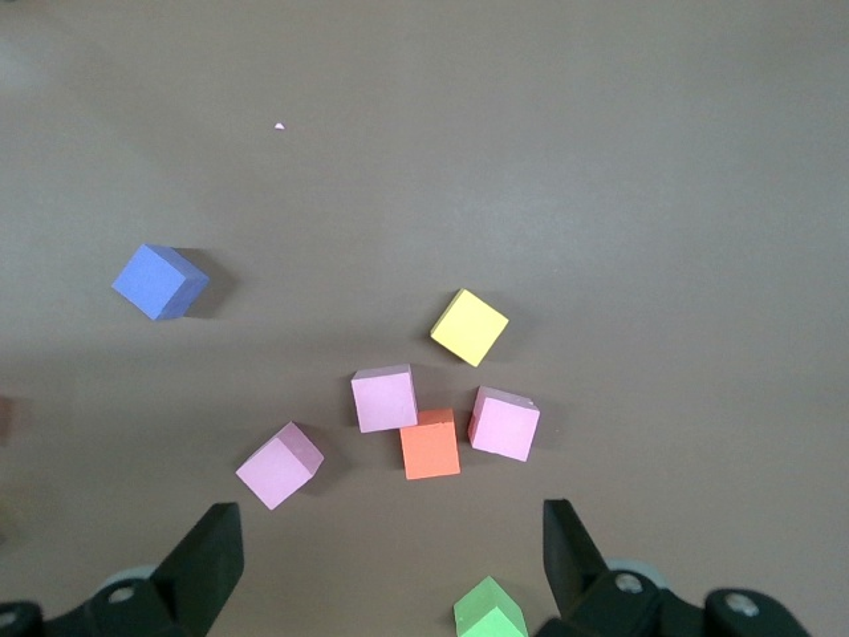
**Question:** Depth to the yellow block near (470, 325), please. Report lengths in mm. Number only.
**Answer:** 548

**Question:** Depth to the orange block near (429, 443), please. Report lengths in mm. Number only.
**Answer:** 559

**Question:** Depth to the pink cube near (287, 461), please. Report lengths in mm. Number only.
**Answer:** 563

**Question:** Determine the physical width of the pink cube near (287, 461). Report lengths in mm. Number only.
**Answer:** 82

**Question:** How wide do my fingers need to spread to hold the yellow block near (470, 325)? Report lengths in mm. Number only.
**Answer:** 61

